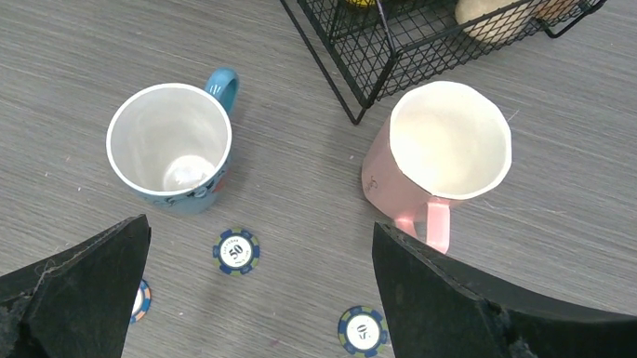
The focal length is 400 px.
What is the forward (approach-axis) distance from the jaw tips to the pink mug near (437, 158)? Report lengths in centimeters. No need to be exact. 12 cm
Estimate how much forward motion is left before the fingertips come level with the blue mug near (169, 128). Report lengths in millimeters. 156 mm
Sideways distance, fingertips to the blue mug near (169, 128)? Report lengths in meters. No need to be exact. 0.07 m to the left
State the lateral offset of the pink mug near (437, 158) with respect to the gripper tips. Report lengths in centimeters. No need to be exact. 13 cm to the right
